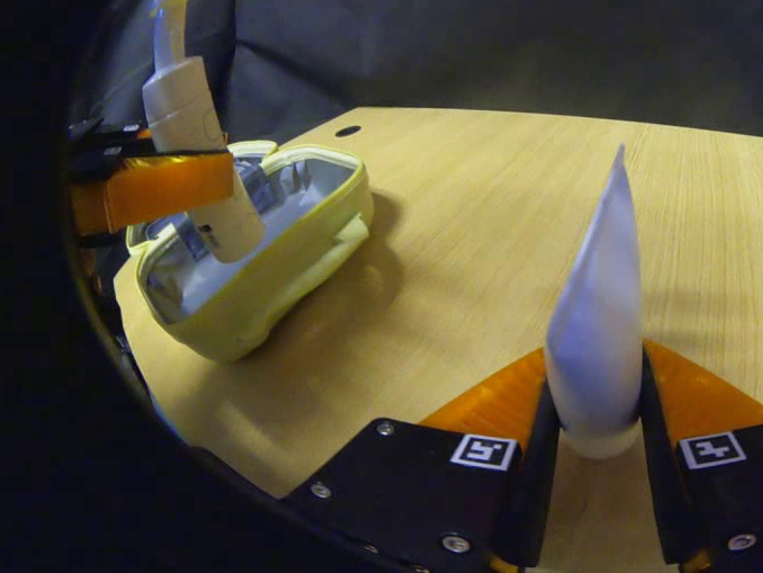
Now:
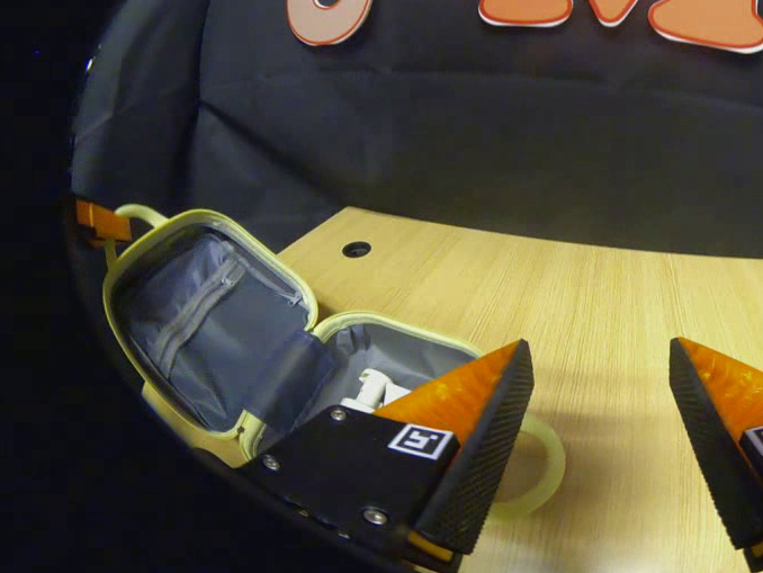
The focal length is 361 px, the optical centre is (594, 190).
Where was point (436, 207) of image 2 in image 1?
[421, 91]
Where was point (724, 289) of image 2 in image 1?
[694, 156]
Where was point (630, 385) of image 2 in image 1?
[524, 231]
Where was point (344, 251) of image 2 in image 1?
[337, 134]
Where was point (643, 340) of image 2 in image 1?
[566, 191]
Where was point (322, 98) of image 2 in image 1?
[328, 13]
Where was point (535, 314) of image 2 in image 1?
[469, 166]
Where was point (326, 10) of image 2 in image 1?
out of view
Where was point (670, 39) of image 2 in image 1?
out of view
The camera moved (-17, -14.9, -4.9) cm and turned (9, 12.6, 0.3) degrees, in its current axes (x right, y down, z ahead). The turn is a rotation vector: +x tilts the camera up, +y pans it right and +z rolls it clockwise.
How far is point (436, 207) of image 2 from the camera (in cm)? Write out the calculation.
Match in image 1: (421, 91)
Lens distortion: too large to triangulate
Depth ≈ 57.8 cm
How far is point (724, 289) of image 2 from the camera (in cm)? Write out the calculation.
Match in image 1: (694, 156)
Lens distortion: too large to triangulate
Depth ≈ 50.6 cm
